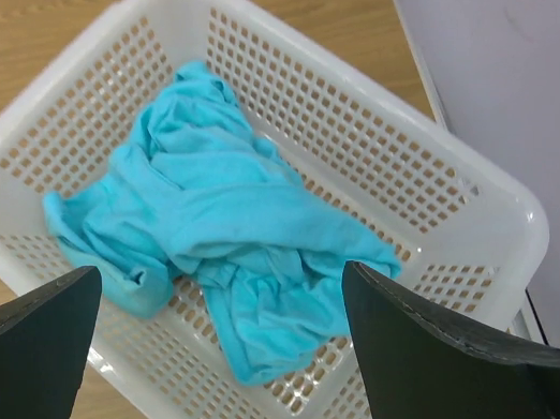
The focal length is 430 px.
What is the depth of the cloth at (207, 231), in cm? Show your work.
Actual size: about 22.5 cm
Opposite edges: (120, 146), (321, 344)
Size in pixels = sqrt((321 - 120)^2 + (344 - 146)^2) = 282 px
Depth = focal length * actual size / size in pixels = 430 * 22.5 / 282 = 34.3 cm
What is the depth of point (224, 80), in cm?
38.6
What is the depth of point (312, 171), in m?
0.393
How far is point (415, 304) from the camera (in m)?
0.103
